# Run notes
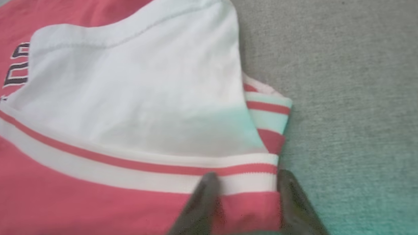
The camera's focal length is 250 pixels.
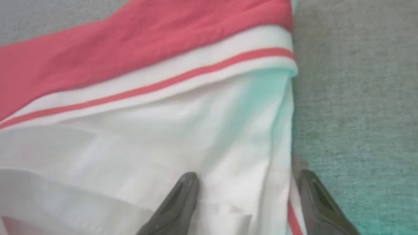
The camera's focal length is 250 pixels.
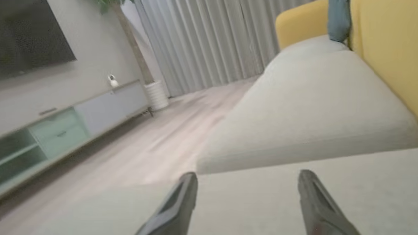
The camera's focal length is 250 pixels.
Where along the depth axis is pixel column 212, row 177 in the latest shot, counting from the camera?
From where the picture was taken, pixel column 212, row 177 in the latest shot is about 46.1 centimeters away.

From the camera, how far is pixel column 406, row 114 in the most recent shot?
From where the picture was taken, pixel column 406, row 114 in the most recent shot is about 51.0 centimeters away.

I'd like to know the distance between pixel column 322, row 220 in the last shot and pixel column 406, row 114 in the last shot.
The actual distance between pixel column 322, row 220 in the last shot and pixel column 406, row 114 in the last shot is close to 59.7 centimeters.

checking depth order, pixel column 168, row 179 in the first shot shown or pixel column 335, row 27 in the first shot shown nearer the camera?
Depth-wise, of pixel column 168, row 179 in the first shot shown and pixel column 335, row 27 in the first shot shown, the nearer is pixel column 168, row 179 in the first shot shown.

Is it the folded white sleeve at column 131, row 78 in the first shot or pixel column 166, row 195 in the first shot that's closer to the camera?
Depth-wise, of the folded white sleeve at column 131, row 78 in the first shot and pixel column 166, row 195 in the first shot, the nearer is pixel column 166, row 195 in the first shot.

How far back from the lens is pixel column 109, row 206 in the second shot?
Relative to the camera, pixel column 109, row 206 in the second shot sits at a depth of 10.8 centimeters.

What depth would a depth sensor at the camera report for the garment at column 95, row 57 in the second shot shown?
The garment at column 95, row 57 in the second shot shown sits 14.2 centimeters from the camera.

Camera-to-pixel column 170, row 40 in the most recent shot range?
The camera sees pixel column 170, row 40 in the most recent shot at a depth of 419.5 centimeters.

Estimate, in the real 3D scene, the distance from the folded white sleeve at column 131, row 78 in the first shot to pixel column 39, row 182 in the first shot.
A straight line from the folded white sleeve at column 131, row 78 in the first shot to pixel column 39, row 182 in the first shot would be 6.9 centimeters long.

